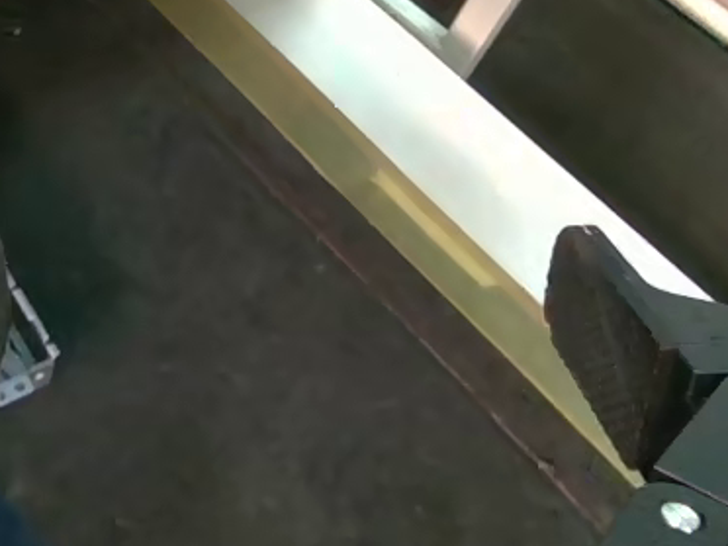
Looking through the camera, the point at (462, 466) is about 13.0 inches away.
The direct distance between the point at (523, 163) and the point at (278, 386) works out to 11.8 inches.
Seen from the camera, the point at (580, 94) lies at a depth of 50.2 inches.
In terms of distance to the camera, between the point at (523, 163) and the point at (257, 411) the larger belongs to the point at (523, 163).
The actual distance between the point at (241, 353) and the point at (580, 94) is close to 42.1 inches.
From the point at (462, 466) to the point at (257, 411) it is 3.2 inches.
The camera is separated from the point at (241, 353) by 12.0 inches.
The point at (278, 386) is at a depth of 12.0 inches.
